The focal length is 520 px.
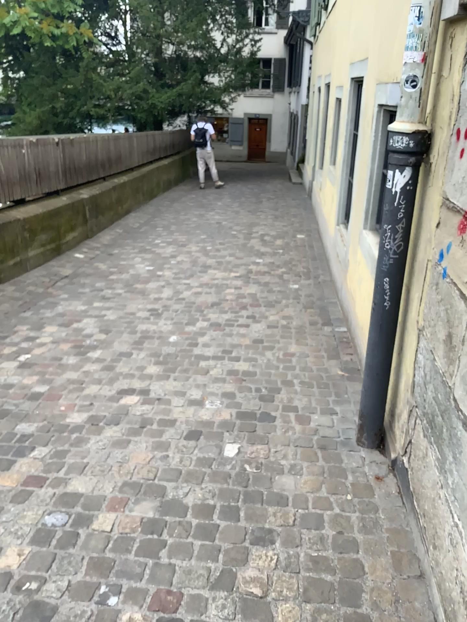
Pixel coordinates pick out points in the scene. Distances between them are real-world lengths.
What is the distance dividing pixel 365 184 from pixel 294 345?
4.24 feet

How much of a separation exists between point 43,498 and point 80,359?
1314 millimetres

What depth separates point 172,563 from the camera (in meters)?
1.73

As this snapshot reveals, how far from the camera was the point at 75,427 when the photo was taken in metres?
2.52

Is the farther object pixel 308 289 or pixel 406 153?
pixel 308 289

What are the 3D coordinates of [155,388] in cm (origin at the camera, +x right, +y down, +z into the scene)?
(-43, 47, 291)

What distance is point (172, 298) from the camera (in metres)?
4.46

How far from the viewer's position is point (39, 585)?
65.4 inches

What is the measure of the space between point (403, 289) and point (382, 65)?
83.2 inches

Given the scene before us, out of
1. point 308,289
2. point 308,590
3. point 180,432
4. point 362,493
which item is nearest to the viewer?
point 308,590

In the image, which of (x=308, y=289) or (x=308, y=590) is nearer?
(x=308, y=590)

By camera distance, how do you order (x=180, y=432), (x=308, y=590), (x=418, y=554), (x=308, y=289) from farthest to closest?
(x=308, y=289)
(x=180, y=432)
(x=418, y=554)
(x=308, y=590)

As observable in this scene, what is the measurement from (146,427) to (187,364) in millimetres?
741

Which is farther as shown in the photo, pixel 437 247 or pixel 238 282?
pixel 238 282

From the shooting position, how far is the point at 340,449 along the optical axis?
2.35 m

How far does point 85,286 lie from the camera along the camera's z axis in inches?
191

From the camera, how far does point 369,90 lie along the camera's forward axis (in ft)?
12.2

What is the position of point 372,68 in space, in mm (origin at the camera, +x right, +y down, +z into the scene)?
(973, -1648, 3639)

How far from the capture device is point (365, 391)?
2494mm

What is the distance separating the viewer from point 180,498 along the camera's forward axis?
204cm

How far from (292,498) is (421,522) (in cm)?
52

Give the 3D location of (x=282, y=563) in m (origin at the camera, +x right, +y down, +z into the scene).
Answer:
(0.16, 0.86, 1.73)

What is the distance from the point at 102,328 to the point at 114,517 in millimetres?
2032
